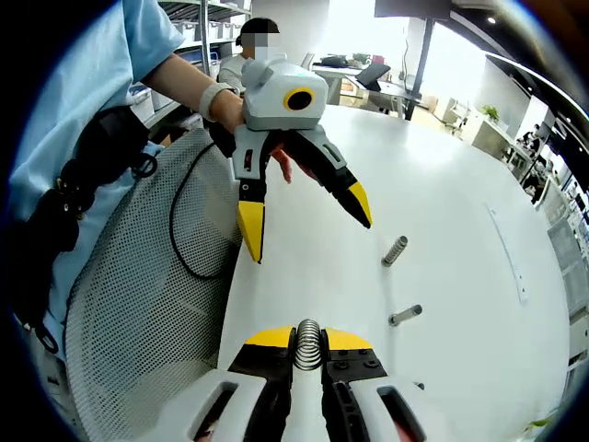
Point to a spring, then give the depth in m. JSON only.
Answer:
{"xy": [308, 345], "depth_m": 0.093}

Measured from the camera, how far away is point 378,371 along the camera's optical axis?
2.43 inches

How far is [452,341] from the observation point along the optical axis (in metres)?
0.186

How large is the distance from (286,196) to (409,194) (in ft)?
0.785

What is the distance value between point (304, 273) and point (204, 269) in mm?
134

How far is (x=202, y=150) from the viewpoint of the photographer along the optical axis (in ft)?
0.766

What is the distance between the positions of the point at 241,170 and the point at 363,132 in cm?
47.5

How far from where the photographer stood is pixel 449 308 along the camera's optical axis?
0.214 metres

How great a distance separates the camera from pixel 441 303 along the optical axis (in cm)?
22.0

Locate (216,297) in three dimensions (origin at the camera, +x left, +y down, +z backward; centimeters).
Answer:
(12.1, 8.8, -24.4)

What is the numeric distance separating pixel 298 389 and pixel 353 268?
0.553ft

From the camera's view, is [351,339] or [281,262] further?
[281,262]

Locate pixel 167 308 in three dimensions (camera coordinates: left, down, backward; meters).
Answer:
(0.160, 0.087, -0.176)

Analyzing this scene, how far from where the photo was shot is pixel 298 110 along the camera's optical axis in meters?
0.153

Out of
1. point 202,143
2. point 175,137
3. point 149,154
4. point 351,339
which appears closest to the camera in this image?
point 351,339

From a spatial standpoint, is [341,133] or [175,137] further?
[175,137]

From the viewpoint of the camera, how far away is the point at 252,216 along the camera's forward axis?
14.8 cm

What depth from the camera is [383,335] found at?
0.201m
